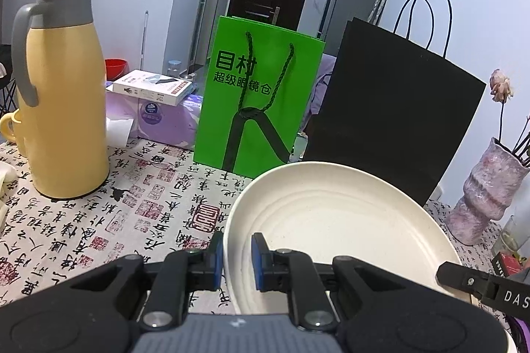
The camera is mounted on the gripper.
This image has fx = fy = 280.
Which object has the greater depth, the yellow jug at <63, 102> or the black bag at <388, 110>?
the black bag
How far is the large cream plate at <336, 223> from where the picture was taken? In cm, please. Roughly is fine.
approximately 21 centimeters
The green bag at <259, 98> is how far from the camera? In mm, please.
approximately 456 millimeters
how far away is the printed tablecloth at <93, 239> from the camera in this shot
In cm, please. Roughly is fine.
approximately 33 centimeters
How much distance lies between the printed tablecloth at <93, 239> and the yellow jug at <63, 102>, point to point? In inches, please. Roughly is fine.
approximately 7 inches
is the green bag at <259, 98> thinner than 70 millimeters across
no
